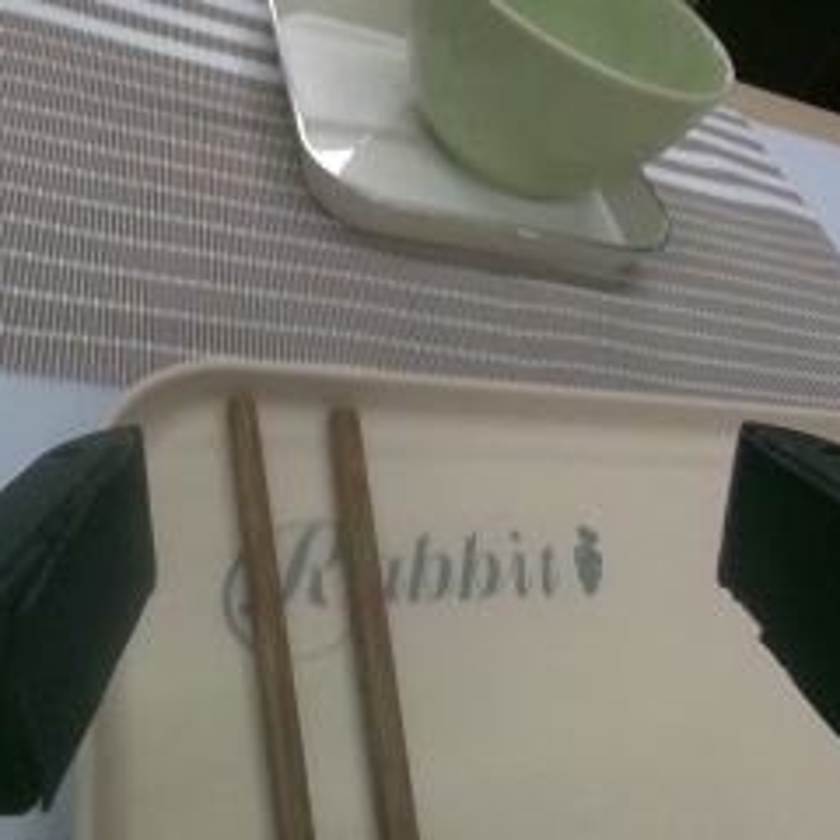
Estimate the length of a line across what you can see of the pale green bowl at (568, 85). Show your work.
Physical size: about 10.1 cm
Opposite edges: (418, 99), (719, 99)
Size in the image = 719 - 418 = 301 px
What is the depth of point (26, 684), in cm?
6.5
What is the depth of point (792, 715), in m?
0.194
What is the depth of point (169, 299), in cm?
20.4
